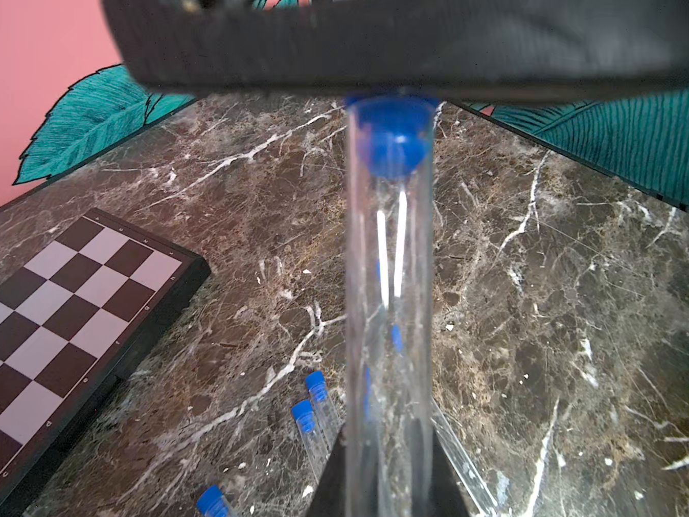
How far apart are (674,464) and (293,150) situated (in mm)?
505

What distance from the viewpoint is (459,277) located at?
0.366 m

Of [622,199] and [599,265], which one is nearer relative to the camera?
[599,265]

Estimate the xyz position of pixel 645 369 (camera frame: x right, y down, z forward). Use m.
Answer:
(0.287, 0.099, 0.304)

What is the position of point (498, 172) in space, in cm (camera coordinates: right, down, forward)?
(21.3, -11.2, 44.8)

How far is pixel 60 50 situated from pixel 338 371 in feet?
1.540

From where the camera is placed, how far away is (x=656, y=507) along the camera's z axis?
9.93 inches

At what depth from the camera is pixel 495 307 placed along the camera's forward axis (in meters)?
0.345

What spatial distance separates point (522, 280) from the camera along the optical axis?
0.360 meters

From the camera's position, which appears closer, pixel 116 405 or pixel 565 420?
pixel 565 420

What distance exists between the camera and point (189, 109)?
534 mm

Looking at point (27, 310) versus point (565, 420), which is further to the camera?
point (27, 310)

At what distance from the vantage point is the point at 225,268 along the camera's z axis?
15.08 inches

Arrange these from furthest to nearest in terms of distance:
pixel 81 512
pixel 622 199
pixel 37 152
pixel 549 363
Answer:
pixel 37 152 > pixel 622 199 > pixel 549 363 > pixel 81 512

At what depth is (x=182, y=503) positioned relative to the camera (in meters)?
0.276

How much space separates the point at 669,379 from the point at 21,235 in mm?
680

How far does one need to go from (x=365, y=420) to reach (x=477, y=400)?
27.9 cm

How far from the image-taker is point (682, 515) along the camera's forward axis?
0.815ft

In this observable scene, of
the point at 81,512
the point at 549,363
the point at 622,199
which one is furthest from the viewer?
the point at 622,199

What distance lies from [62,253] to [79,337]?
0.096 metres

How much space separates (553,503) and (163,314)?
35.9cm

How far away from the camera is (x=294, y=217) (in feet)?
1.370

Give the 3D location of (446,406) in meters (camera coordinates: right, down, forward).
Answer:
(0.091, 0.120, 0.299)
